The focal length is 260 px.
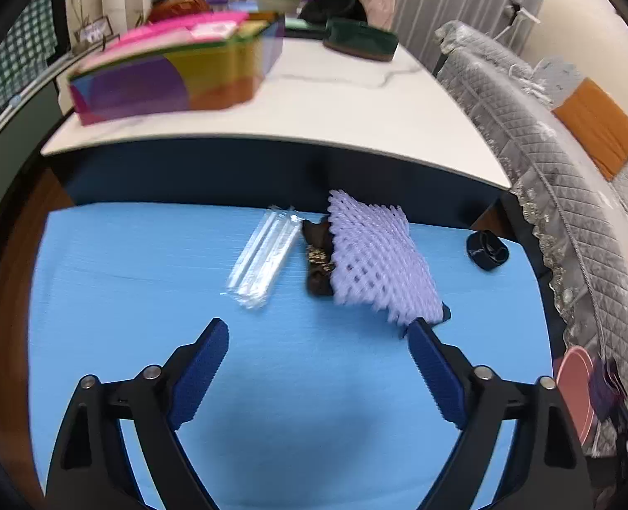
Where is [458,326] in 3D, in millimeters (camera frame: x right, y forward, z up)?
(156, 236, -78)

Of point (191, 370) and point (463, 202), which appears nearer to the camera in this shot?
point (191, 370)

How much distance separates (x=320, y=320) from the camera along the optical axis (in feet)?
0.734

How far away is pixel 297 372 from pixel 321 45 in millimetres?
525

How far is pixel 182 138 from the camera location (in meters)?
0.186

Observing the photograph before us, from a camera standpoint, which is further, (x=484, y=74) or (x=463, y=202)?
(x=484, y=74)

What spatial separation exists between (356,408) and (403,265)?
12.8 cm

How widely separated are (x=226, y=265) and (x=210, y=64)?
188mm

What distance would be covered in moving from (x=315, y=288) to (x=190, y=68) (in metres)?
0.231

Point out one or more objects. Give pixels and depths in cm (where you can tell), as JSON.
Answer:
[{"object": "white table", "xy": [339, 102], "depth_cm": 23.4}, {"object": "dark brown wrapper", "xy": [316, 259], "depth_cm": 22.6}, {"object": "colourful box", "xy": [174, 73], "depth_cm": 15.9}, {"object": "black band", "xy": [486, 251]}, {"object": "clear plastic wrapper", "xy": [263, 259]}, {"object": "blue mat", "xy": [153, 272], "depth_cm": 22.0}]

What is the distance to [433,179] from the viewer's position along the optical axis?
0.221 m

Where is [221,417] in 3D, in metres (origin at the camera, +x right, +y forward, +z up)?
(-0.078, 0.170, -0.135)

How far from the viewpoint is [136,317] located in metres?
0.196

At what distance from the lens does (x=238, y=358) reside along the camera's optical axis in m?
0.197

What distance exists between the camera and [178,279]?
221mm

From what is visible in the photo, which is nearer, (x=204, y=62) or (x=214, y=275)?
(x=204, y=62)

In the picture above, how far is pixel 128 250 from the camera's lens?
0.738 ft

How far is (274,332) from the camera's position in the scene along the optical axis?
0.699 ft
